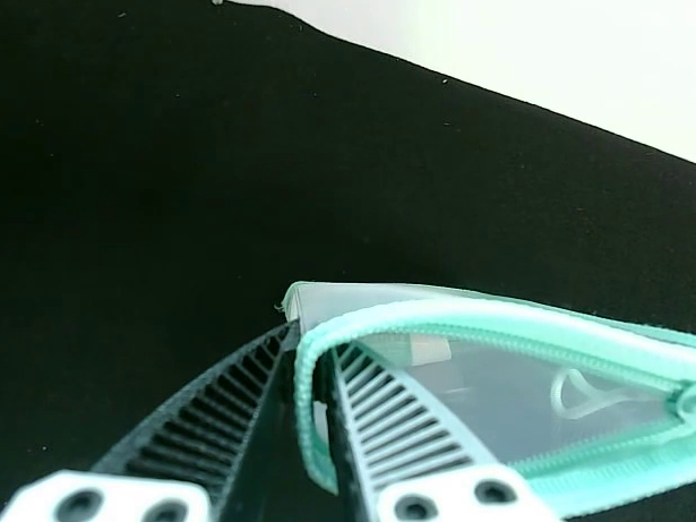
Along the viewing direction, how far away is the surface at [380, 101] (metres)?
The depth is 0.327 m.
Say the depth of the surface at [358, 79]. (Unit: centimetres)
32.7 cm, roughly.
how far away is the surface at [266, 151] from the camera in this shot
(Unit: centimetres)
Maybe 30.2 cm.
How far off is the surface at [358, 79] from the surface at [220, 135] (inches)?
Close to 3.8 in.
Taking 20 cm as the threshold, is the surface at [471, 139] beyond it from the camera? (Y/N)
Y
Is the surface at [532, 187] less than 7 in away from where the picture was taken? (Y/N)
N
